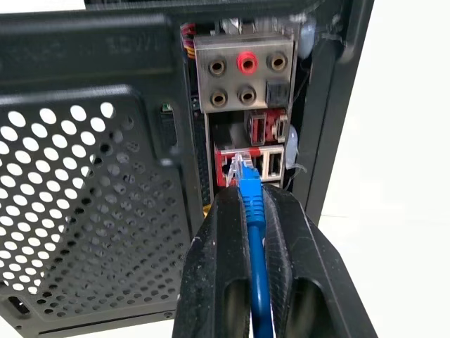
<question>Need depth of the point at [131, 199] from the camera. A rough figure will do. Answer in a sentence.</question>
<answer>The camera sees the point at [131, 199] at a depth of 0.13 m.</answer>
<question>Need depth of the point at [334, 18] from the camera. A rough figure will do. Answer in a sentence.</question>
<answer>The camera sees the point at [334, 18] at a depth of 0.10 m.</answer>
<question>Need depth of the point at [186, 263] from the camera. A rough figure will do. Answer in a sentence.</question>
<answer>The camera sees the point at [186, 263] at a depth of 0.06 m.</answer>
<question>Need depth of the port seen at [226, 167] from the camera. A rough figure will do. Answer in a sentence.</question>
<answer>The camera sees the port seen at [226, 167] at a depth of 0.14 m.</answer>
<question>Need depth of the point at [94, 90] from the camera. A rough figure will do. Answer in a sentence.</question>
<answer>The camera sees the point at [94, 90] at a depth of 0.10 m.</answer>
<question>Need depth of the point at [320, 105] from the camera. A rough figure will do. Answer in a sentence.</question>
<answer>The camera sees the point at [320, 105] at a depth of 0.12 m.</answer>
